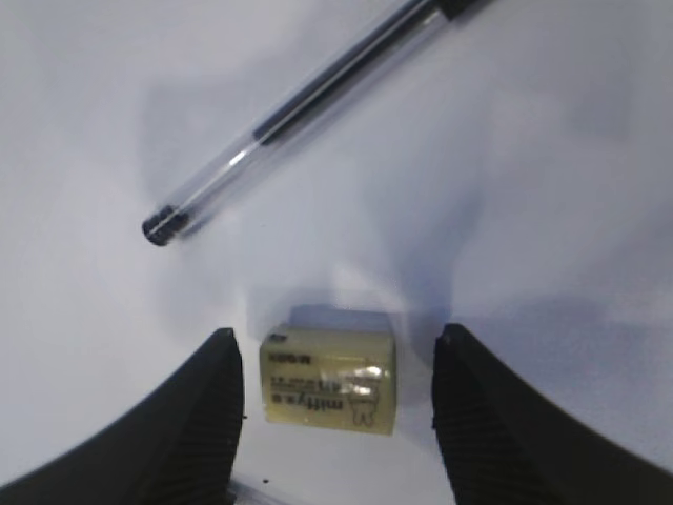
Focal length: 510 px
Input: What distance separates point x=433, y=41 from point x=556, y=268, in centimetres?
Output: approx. 5.5 cm
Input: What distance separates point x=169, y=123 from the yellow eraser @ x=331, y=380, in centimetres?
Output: approx. 7.2 cm
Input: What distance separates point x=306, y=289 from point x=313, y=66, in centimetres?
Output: approx. 5.3 cm
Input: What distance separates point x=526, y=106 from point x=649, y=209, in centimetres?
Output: approx. 3.3 cm
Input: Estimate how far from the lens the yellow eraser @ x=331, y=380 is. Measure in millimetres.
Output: approx. 121 mm
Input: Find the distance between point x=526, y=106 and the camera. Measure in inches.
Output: approx. 4.1 in
